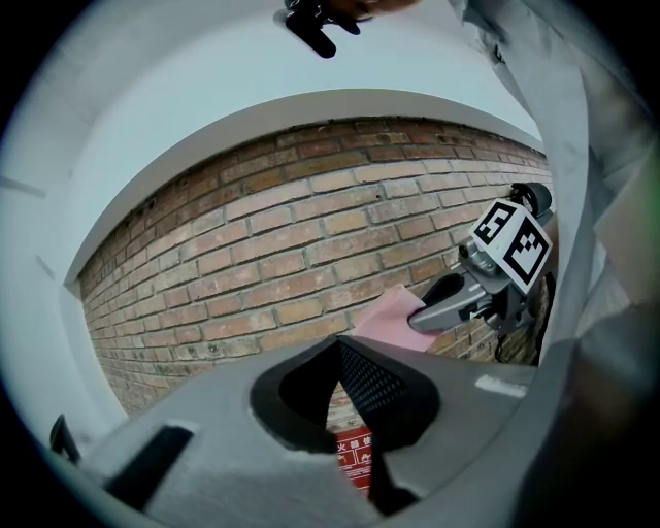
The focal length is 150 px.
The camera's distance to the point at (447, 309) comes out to 150 mm.
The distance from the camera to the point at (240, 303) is 358 mm.
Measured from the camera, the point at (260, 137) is 370 mm away.
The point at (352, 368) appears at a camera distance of 86 mm.
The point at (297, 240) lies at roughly 370 mm from the camera.
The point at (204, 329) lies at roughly 348 mm from the camera.
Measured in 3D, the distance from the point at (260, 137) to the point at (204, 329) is 588 mm.
